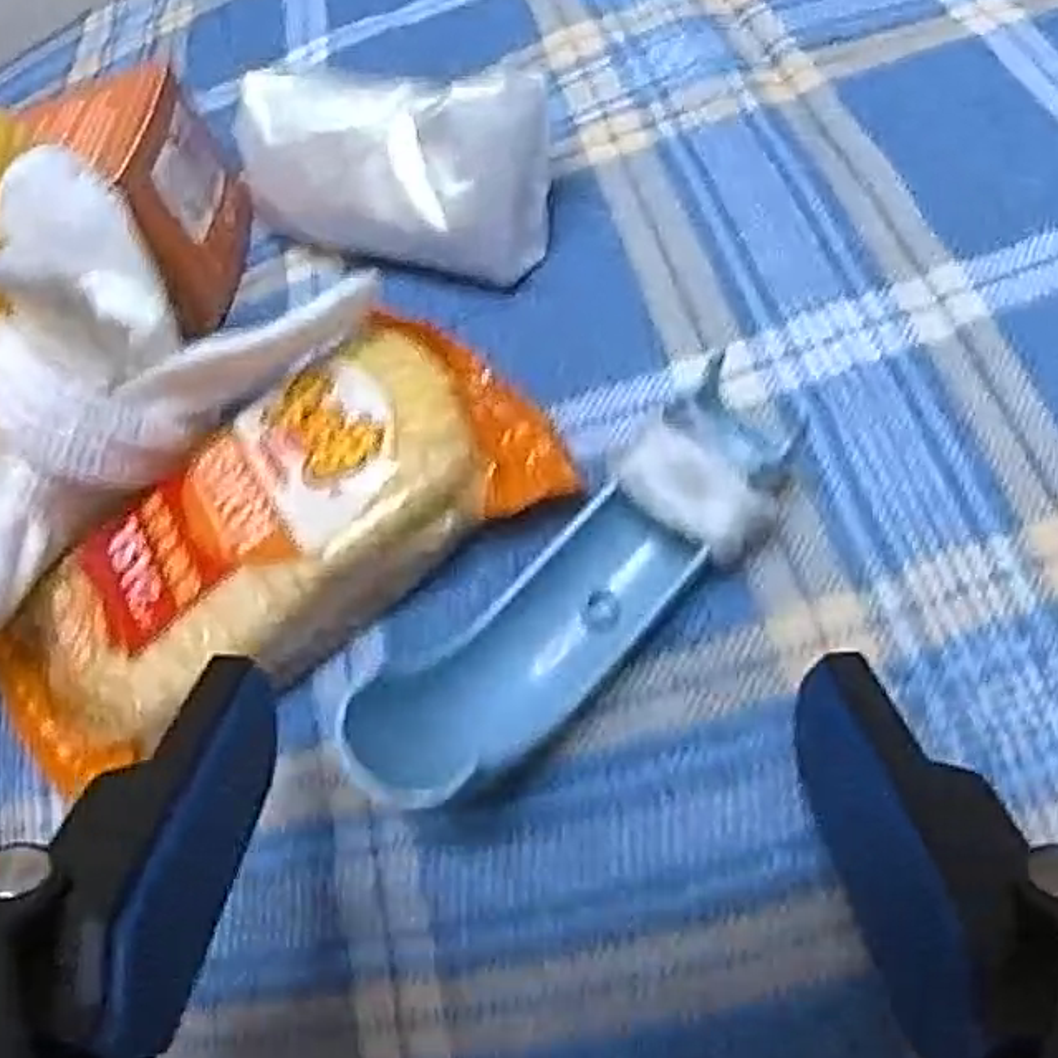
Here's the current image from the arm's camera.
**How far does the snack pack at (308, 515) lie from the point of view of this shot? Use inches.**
It's about 5.6 in away.

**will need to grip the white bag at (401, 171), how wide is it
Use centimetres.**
Looks like 3.4 cm.

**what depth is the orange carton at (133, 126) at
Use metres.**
Its depth is about 0.185 m.

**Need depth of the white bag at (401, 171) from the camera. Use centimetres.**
Depth: 17.7 cm.

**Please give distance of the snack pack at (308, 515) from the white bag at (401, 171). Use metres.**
Somewhere around 0.068 m.

